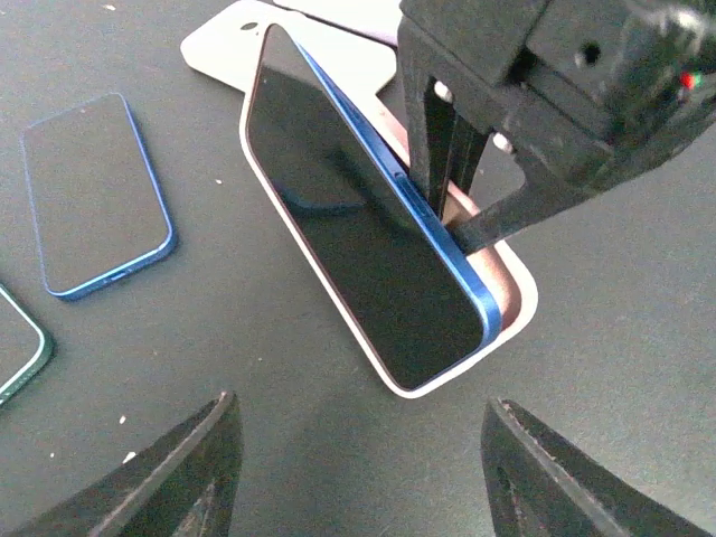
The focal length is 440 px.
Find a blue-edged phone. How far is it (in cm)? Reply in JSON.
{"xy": [103, 226], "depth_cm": 24.3}
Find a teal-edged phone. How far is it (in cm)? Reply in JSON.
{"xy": [26, 344], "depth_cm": 21.0}
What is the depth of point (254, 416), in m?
0.189
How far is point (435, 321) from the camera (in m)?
0.142
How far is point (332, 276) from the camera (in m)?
0.185
